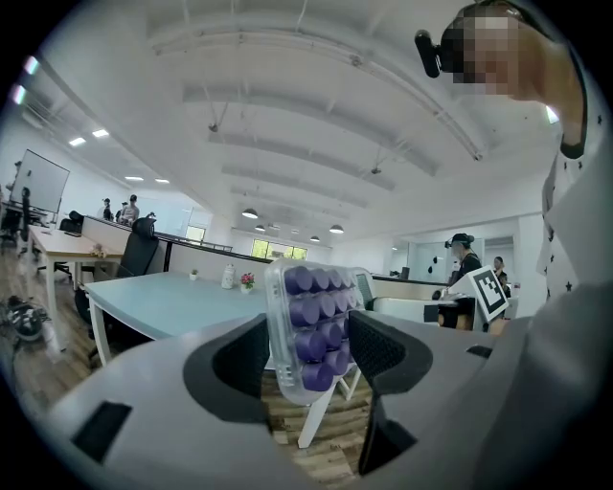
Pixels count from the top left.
**Would you say the calculator at (311,330) lies more than 0.1 meters from where the camera is? Answer yes or no.**
No.

**In this picture, how far from the camera is pixel (184,204)?**
4.40 meters.

**Camera distance of pixel (276,164)?**
3.88 meters.

**Estimate how far from the lens pixel (242,242) is.**
6.45 meters.

